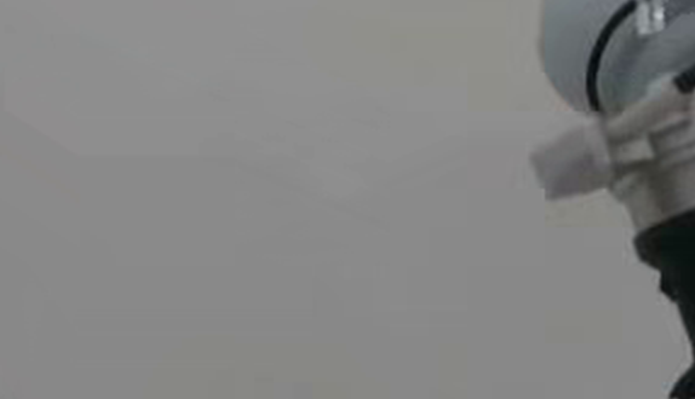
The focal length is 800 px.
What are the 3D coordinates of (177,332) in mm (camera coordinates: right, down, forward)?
(-148, 117, 702)

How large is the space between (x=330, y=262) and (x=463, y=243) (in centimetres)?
12.6

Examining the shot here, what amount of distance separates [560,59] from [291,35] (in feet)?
1.40

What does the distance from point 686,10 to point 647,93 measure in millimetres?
40

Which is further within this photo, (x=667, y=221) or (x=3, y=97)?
(x=3, y=97)

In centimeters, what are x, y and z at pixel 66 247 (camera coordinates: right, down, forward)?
(-24.7, 4.4, 71.6)

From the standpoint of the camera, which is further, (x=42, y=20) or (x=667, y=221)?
(x=42, y=20)

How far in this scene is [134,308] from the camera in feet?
2.32

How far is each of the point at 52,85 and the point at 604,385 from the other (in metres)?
0.58

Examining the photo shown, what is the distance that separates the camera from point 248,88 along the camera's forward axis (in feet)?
2.50

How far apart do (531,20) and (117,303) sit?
484mm

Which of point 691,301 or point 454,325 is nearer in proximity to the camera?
point 691,301

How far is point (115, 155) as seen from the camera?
739 millimetres

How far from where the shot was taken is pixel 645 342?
72.7 centimetres

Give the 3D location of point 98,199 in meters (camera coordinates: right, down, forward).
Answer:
(-0.222, 0.001, 0.728)

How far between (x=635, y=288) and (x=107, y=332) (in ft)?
1.59

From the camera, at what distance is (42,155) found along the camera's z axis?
2.410 feet

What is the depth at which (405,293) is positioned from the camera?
0.72 metres

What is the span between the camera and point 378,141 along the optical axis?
759 millimetres

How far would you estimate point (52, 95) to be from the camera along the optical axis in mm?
749

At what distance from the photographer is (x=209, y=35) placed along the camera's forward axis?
77.4 centimetres
